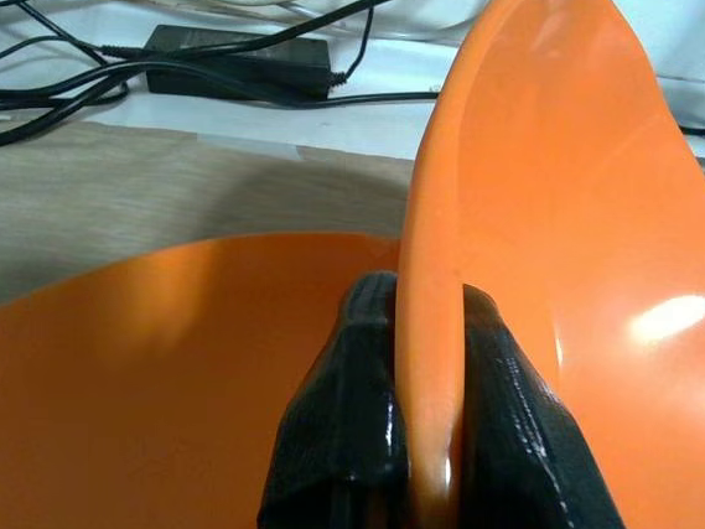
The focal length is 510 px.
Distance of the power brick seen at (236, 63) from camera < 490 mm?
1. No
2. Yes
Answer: 2. Yes
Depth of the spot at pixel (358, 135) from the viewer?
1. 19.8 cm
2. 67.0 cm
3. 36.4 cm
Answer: 3. 36.4 cm
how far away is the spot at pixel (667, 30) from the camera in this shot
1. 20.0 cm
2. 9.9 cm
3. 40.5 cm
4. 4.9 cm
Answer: 3. 40.5 cm
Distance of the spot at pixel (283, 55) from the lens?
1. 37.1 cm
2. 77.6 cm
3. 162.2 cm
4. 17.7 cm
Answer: 1. 37.1 cm
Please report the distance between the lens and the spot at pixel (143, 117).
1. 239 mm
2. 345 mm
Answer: 2. 345 mm
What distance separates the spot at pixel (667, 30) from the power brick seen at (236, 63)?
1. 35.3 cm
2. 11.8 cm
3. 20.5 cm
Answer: 1. 35.3 cm
